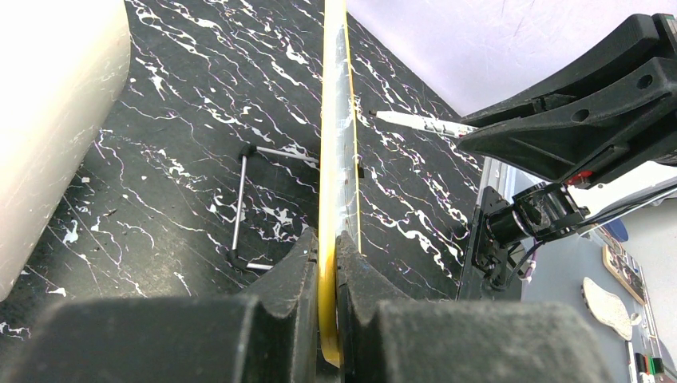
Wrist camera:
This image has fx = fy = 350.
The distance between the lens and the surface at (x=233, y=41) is 500 mm.
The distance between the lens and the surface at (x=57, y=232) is 288 mm.
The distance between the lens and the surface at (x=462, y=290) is 515 mm.
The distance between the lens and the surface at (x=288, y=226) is 409 mm.
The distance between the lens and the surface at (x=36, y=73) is 150 mm.
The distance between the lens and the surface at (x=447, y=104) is 757 mm.
